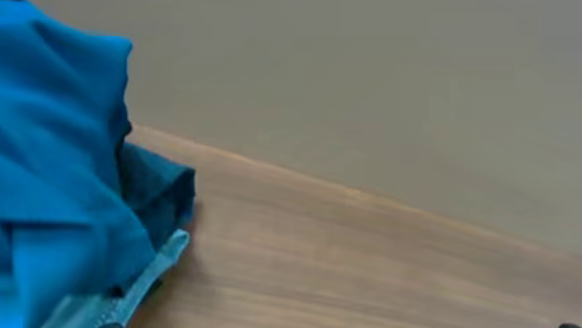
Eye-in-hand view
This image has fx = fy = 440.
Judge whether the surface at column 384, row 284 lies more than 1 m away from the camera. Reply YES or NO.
NO.
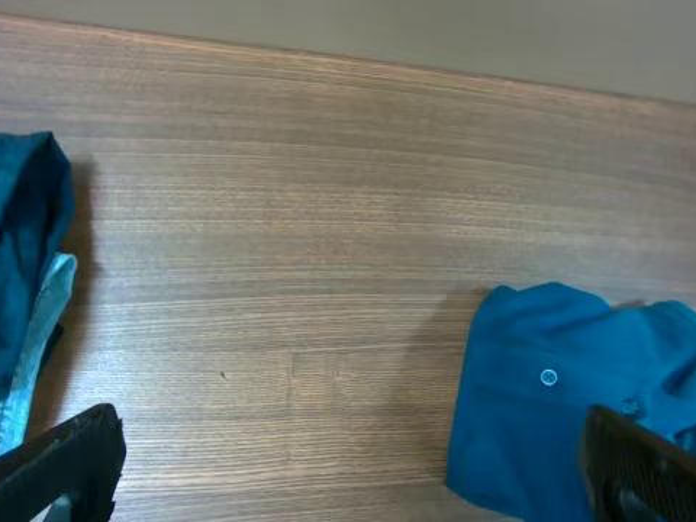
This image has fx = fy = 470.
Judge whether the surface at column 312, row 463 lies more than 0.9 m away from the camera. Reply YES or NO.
NO.
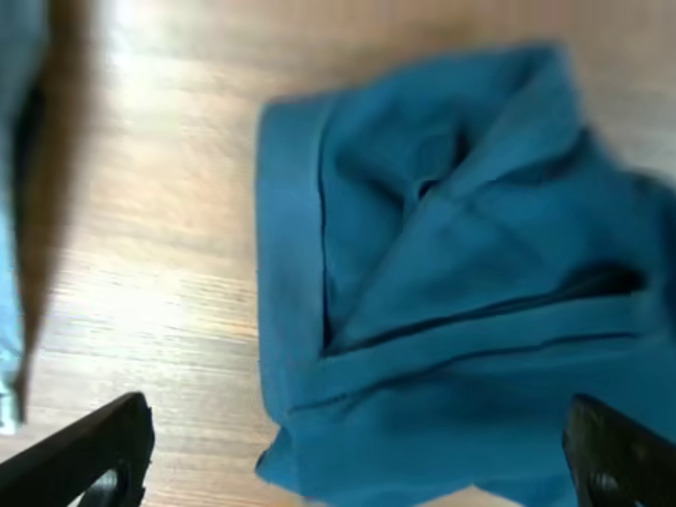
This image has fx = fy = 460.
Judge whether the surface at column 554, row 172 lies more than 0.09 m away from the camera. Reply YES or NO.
YES.
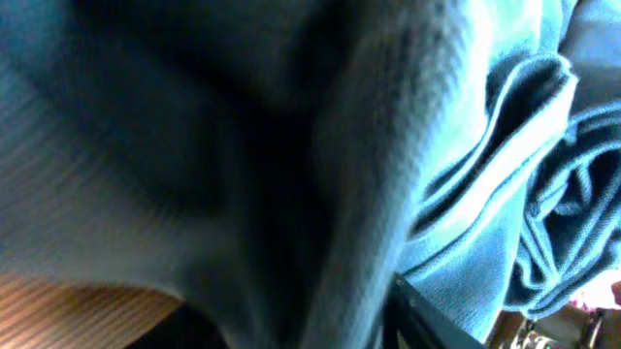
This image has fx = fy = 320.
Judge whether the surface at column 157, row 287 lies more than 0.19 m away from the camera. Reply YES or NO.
NO.
